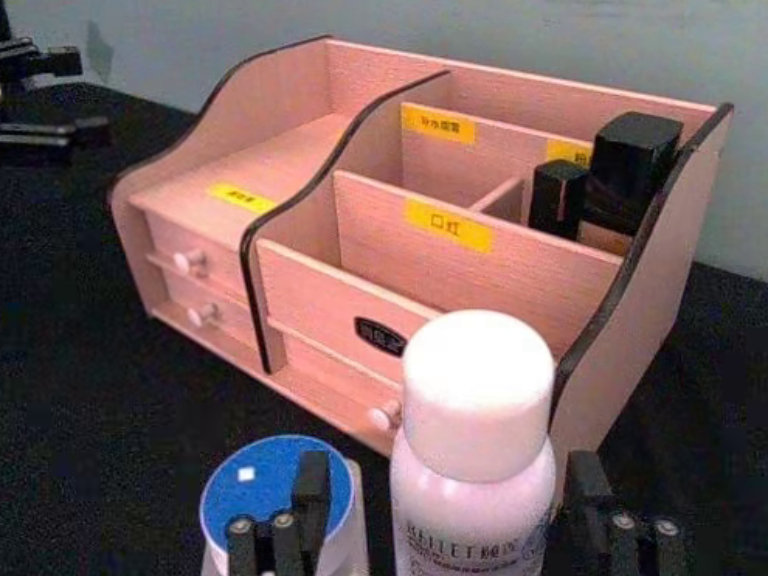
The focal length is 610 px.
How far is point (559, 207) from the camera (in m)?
0.28
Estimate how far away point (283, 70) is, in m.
0.41
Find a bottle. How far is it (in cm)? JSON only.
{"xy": [473, 457], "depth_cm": 13.7}
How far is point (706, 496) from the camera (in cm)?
27.6
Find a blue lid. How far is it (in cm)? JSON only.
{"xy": [253, 480], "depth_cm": 22.2}
